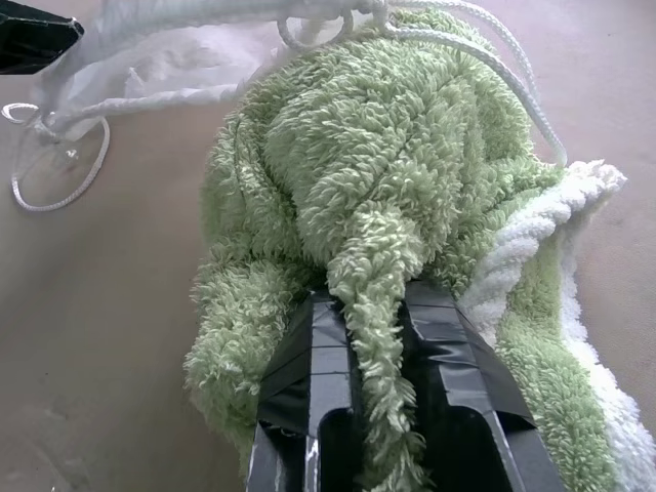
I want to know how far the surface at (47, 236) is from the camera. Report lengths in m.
Depth: 0.201 m.
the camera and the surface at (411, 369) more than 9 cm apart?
no
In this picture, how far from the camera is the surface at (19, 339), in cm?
Somewhere near 17.9 cm.
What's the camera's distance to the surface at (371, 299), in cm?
Around 6.7 cm.
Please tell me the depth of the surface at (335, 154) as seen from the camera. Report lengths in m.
That's 0.082 m.
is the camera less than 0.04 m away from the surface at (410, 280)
no
